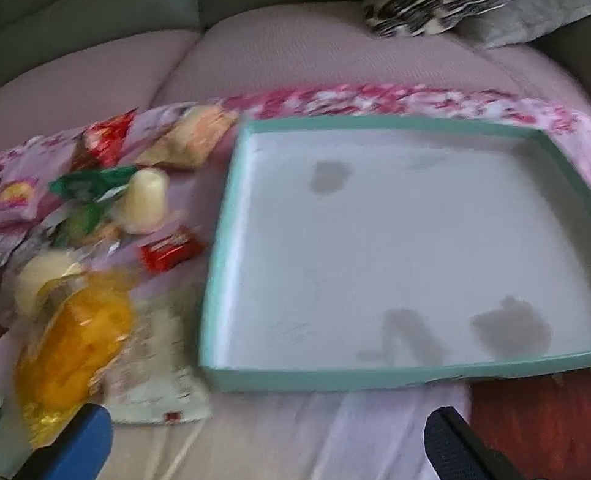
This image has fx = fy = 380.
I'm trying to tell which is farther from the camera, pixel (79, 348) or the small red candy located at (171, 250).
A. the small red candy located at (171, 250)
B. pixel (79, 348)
A
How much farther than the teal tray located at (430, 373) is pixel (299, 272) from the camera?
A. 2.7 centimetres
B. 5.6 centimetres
B
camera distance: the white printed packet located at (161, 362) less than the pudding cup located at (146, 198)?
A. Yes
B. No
A
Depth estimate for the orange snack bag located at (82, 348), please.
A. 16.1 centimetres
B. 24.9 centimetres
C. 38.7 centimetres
A
